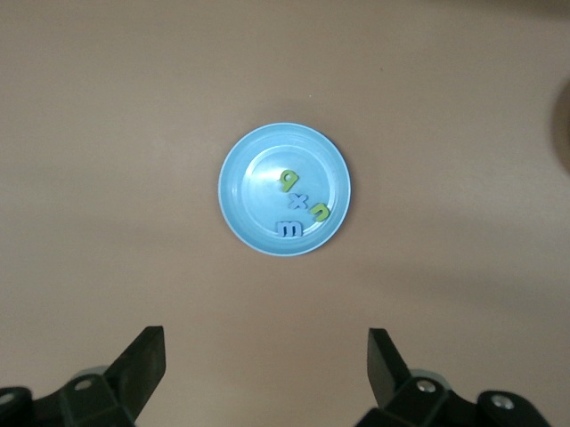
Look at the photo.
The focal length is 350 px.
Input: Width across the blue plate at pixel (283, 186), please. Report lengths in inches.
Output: Just about 7.8 inches.
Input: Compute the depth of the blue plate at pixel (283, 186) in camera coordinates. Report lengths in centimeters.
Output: It's roughly 53.4 centimeters from the lens.
